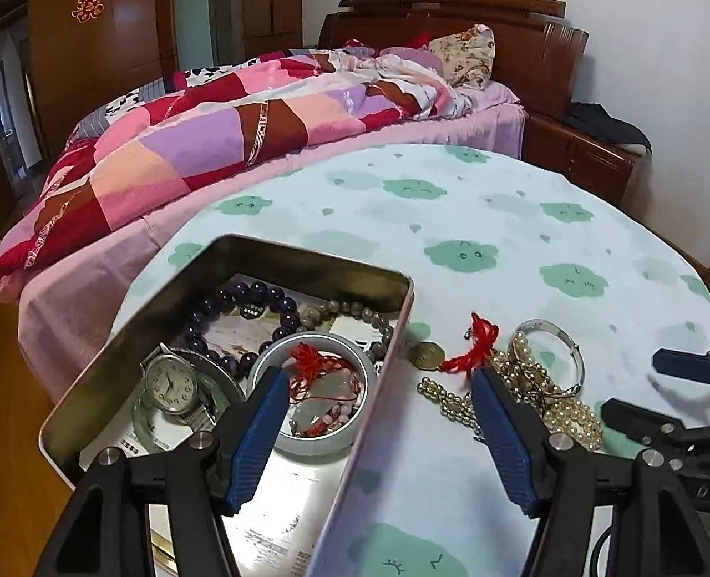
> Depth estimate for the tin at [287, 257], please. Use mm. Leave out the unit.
235
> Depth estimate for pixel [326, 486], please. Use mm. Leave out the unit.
150
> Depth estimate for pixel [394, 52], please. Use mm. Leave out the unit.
1301
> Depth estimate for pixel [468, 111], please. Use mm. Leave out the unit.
1158
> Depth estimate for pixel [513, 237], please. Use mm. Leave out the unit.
306
